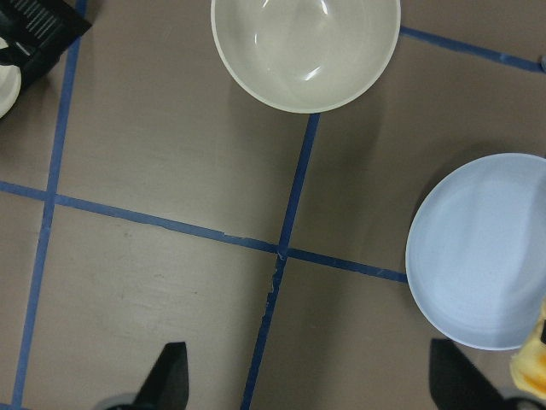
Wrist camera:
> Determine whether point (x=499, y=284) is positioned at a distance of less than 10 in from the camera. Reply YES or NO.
NO
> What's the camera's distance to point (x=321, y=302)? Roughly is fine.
About 16 in from the camera.
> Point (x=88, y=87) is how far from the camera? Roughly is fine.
Around 15 in.
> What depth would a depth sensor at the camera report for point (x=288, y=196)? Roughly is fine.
Its depth is about 16 in.
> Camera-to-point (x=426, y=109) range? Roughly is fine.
Its depth is about 16 in.
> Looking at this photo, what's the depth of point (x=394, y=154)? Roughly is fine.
Approximately 16 in.
